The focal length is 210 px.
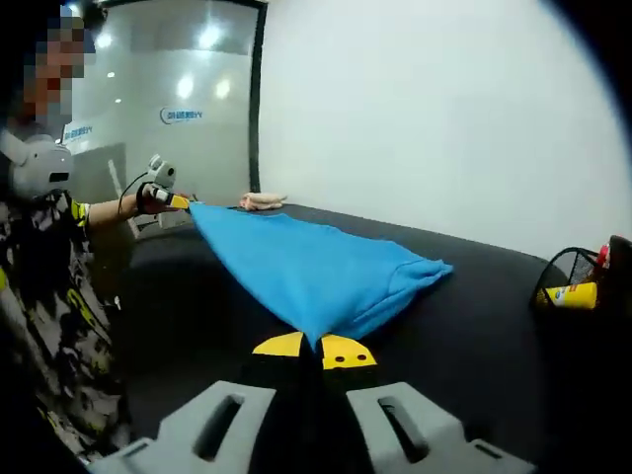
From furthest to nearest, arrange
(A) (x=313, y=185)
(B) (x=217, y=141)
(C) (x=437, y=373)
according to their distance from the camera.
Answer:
(B) (x=217, y=141)
(A) (x=313, y=185)
(C) (x=437, y=373)

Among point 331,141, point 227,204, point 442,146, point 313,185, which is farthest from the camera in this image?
point 227,204

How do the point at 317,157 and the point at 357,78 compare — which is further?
the point at 317,157

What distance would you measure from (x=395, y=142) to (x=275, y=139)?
2.205ft

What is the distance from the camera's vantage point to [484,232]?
41.1cm

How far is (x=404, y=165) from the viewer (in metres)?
0.551

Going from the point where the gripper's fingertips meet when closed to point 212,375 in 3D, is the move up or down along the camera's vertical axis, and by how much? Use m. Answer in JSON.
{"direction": "down", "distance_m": 0.054}

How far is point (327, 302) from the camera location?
0.151 m

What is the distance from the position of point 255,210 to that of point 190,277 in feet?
1.964

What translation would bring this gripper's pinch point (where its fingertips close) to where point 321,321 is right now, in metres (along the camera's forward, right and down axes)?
(0.002, -0.007, 0.000)

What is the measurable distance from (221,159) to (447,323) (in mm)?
1221

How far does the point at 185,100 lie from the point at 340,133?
0.872 metres

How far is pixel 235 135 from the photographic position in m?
1.056

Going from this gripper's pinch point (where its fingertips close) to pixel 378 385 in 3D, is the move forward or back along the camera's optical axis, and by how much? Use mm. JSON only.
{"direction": "back", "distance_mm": 68}

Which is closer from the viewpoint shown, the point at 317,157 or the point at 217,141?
the point at 317,157

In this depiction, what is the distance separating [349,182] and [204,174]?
79.7cm

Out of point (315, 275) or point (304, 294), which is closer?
point (304, 294)

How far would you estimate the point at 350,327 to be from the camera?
0.146m

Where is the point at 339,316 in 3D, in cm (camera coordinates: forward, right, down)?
(14.0, 1.7, 5.7)

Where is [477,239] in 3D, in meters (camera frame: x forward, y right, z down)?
(0.428, 0.429, 0.007)

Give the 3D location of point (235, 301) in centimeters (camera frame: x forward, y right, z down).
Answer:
(22.8, -9.5, 7.8)

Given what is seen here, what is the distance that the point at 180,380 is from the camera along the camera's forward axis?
0.110 meters

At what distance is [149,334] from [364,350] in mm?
215

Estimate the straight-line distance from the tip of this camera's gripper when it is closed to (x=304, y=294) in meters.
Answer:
0.038

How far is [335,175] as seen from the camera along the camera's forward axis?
0.762m

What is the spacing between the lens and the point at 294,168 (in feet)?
3.031

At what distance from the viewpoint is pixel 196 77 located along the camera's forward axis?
761 mm
